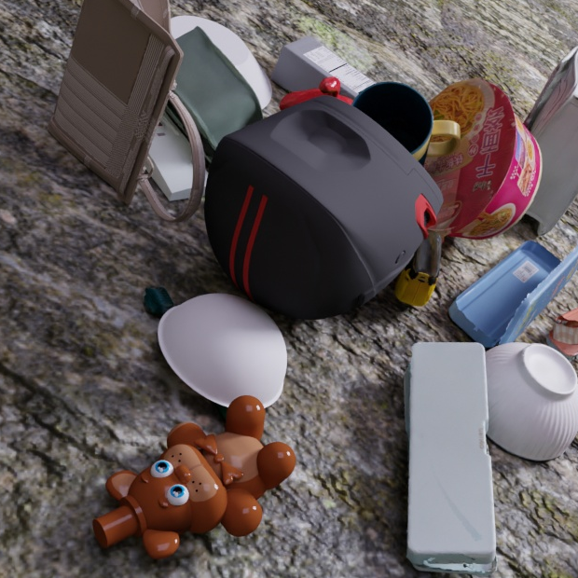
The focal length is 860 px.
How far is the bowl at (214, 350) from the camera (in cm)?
66.4
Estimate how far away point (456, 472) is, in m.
0.654
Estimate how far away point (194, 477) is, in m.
0.530
